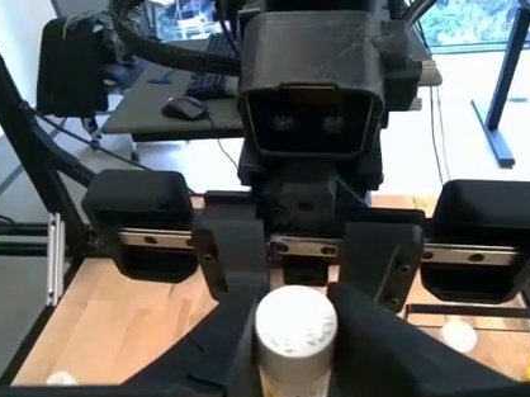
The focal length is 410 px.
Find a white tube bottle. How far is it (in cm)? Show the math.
Position in the image: (296, 316)
Opposite edges: (260, 370), (330, 370)
Span in the image = 330 − 260 = 70 px
Real span ≈ 1.5 cm
Distance from the camera = focal length × real span / span in the image = 410 × 1.5 / 70 = 8.8 cm
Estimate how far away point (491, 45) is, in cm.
317.6
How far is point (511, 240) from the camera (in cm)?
16.3
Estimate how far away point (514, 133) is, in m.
2.366
